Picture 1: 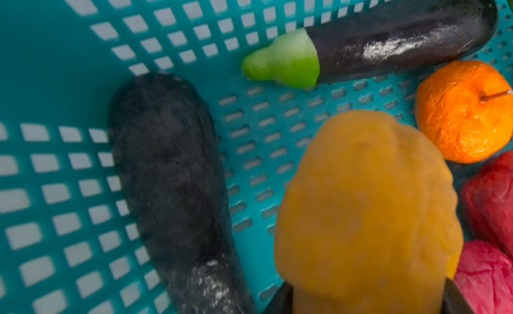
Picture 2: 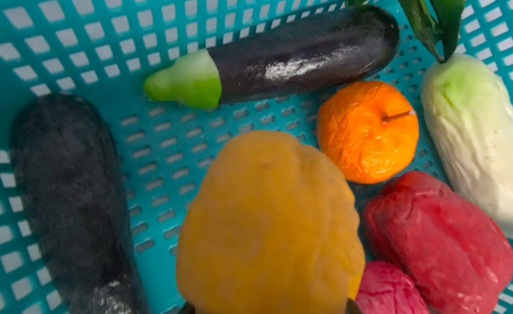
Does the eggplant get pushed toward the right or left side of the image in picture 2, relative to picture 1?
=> Left
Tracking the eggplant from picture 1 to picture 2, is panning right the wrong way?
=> Yes
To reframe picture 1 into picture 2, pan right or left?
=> Right
